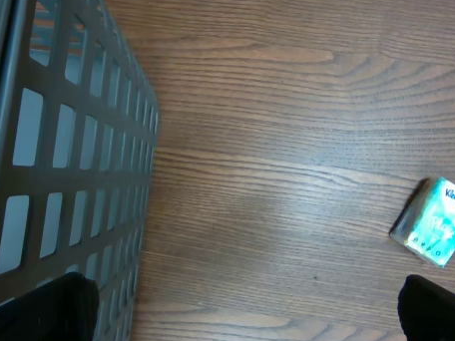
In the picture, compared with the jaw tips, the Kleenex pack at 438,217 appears higher.
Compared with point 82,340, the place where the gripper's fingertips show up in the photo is higher.
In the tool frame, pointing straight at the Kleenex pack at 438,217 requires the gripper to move down.
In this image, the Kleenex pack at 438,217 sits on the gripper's right.
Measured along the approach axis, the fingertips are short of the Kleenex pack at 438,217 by 0.19 m.
